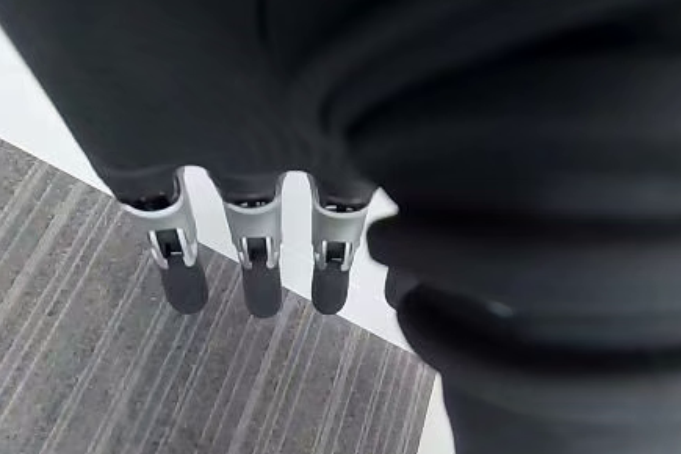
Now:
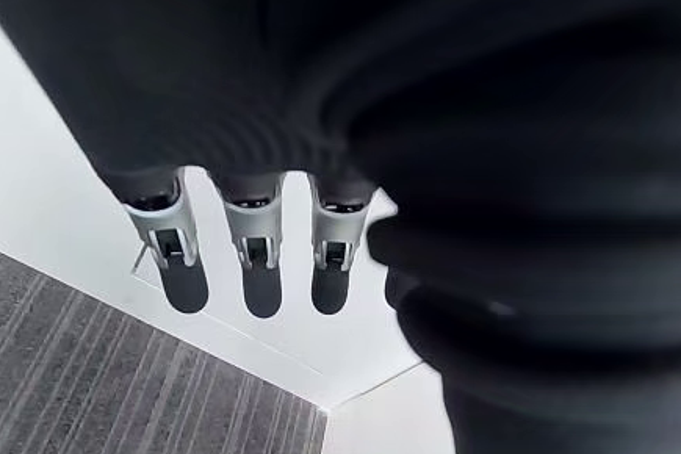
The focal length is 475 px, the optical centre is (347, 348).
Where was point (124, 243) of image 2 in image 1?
hidden
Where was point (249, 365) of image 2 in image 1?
[356, 317]
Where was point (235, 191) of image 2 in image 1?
on the gripper
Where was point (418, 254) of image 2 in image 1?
on the gripper
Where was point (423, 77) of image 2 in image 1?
on the gripper
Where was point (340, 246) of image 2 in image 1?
on the gripper
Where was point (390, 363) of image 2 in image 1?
hidden
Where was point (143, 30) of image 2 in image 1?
on the gripper
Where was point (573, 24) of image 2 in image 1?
on the gripper
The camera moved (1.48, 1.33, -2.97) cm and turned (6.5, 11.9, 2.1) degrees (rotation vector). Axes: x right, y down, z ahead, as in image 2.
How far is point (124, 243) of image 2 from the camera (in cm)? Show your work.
Match in image 1: hidden, so can't triangulate
Estimated depth: about 54.4 cm
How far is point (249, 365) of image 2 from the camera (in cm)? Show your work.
Match in image 1: (356, 317)
Lens distortion: small
Without the rotation = (356, 317) rotated by (-6.5, -11.9, -2.1) degrees = (256, 373)
Parallax in y = 373 - 365 = 8 px, too small to triangulate
Estimated depth: about 76.3 cm
